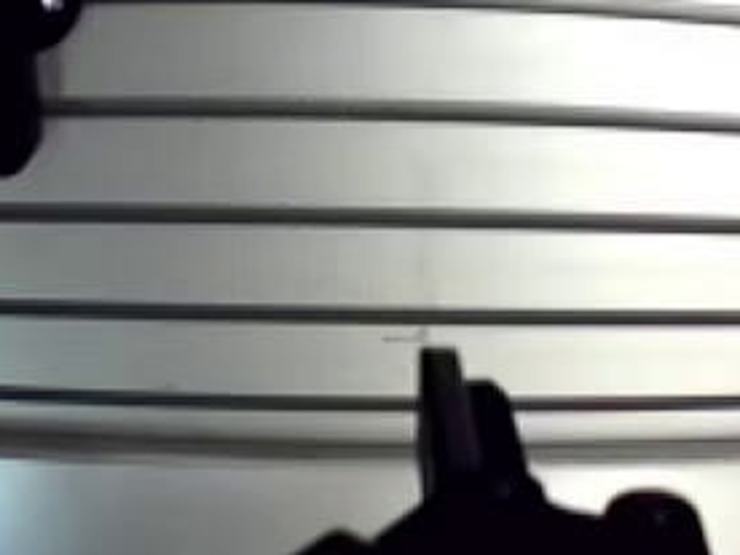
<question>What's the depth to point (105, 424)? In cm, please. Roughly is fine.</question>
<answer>51cm</answer>
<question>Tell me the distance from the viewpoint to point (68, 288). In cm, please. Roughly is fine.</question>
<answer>47cm</answer>
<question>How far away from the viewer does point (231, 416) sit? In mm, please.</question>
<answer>503mm</answer>
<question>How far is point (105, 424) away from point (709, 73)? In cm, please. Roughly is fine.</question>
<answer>34cm</answer>
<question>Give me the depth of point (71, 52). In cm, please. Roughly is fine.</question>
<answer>42cm</answer>
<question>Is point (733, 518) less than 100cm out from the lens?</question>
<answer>Yes</answer>
